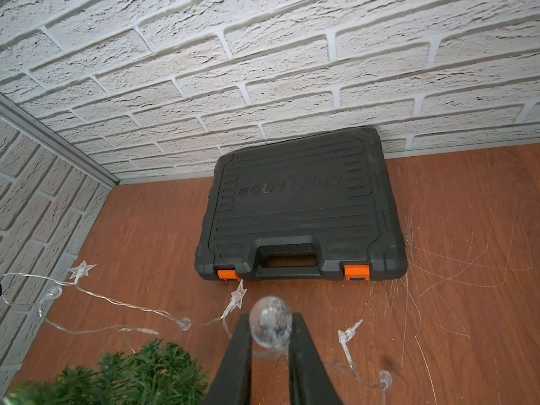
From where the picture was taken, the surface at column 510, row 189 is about 38 centimetres away.
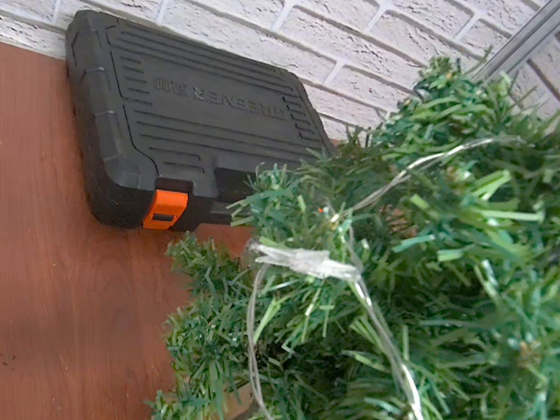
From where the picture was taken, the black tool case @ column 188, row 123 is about 50 centimetres away.
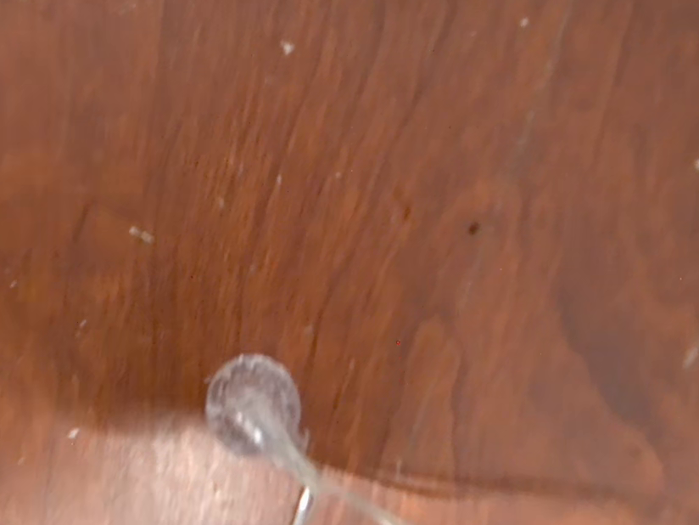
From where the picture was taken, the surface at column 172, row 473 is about 11 centimetres away.
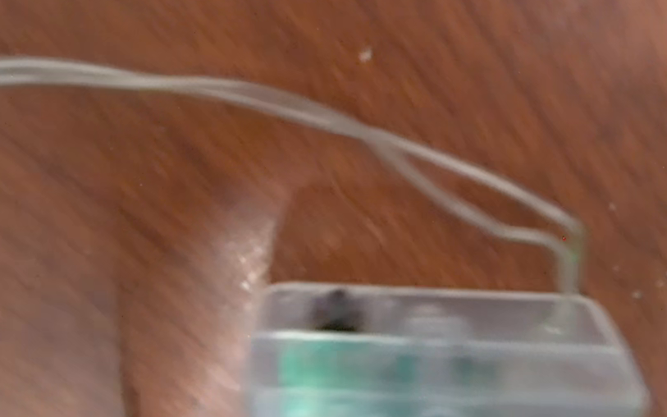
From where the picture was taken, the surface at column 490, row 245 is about 8 centimetres away.
